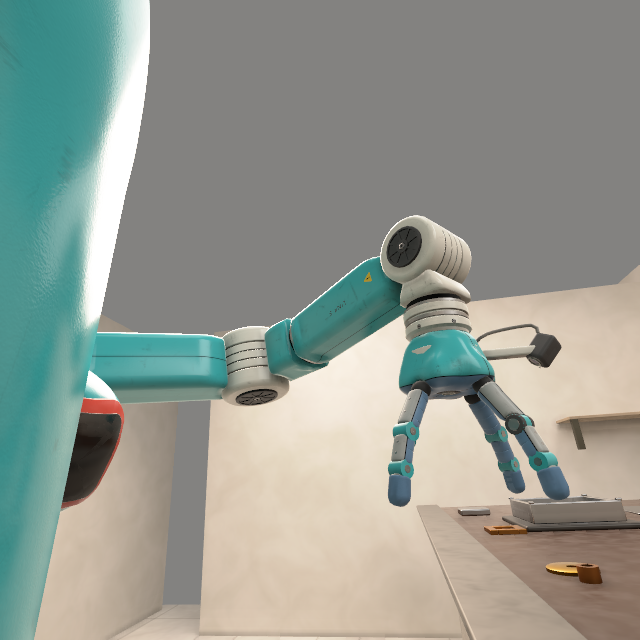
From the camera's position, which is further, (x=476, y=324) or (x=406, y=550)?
(x=476, y=324)

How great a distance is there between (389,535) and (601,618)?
272.8 centimetres

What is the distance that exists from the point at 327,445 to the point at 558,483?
314.9cm

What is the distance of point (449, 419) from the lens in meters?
3.165

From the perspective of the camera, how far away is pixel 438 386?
32.5cm

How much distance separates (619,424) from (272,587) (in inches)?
111.71

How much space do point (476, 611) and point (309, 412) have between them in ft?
9.560

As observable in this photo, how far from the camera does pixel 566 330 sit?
3235mm

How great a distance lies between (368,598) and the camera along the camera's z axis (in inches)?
112.01

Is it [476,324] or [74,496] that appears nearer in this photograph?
[74,496]

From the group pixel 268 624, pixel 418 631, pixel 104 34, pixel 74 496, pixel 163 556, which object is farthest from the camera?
pixel 163 556

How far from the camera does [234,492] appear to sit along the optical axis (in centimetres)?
328.2

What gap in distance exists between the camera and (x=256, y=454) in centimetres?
335.8

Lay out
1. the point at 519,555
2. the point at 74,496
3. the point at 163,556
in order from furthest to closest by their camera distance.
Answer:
the point at 163,556
the point at 519,555
the point at 74,496

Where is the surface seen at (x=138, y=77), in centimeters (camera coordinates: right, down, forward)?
(-5.0, -6.7, 11.0)

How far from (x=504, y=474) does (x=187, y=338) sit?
386 millimetres

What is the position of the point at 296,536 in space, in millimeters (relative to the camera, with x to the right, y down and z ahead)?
(-181, 1669, 3077)

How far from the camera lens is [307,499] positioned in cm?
315.6

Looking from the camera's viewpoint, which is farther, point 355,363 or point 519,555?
point 355,363

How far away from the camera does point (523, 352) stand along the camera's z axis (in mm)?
349

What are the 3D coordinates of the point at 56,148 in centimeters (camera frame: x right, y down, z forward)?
(-4.6, -3.0, 7.0)

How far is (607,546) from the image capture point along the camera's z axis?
3.164ft

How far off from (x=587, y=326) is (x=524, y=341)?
1.638 ft
